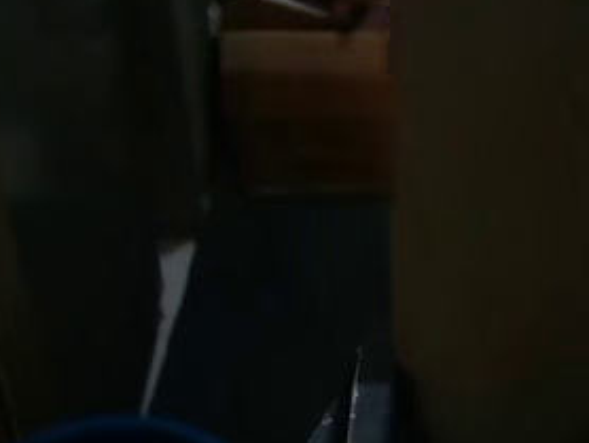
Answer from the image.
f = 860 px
Q1. Say which is nearer to the lens: the point at 409,433 or the pale cylindrical broom handle seen at 541,155. Return JSON.
A1. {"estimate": "pale cylindrical broom handle seen at 541,155"}

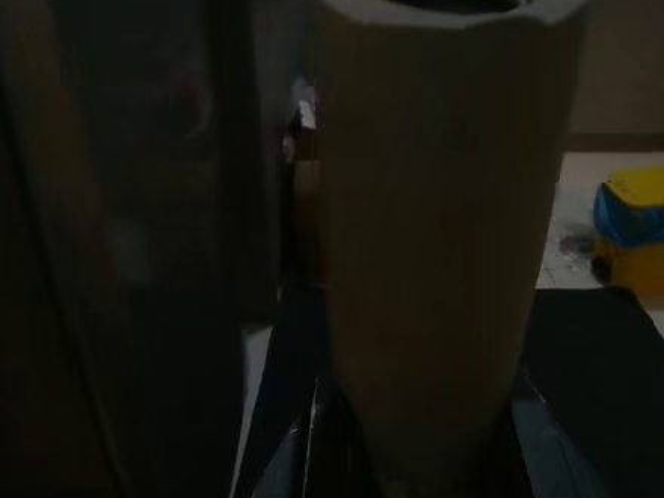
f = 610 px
Q2. Say which is nearer to the lens: the broom handle seen at 439,195 or the point at 21,282. Return JSON.
A2. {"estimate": "broom handle seen at 439,195"}

